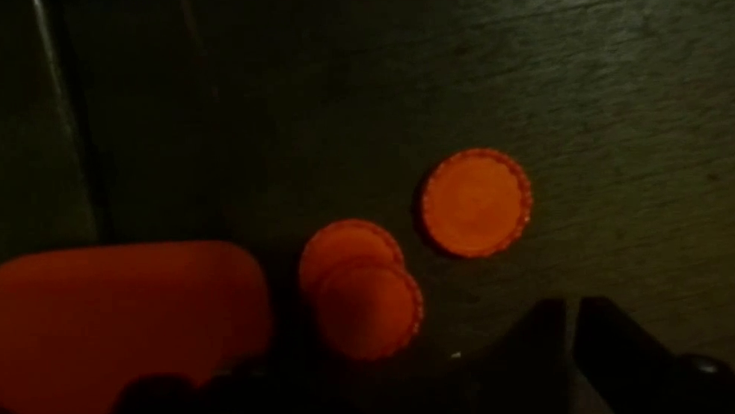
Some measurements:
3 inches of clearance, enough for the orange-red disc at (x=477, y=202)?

Yes.

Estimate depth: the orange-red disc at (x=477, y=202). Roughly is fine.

Around 6 inches.

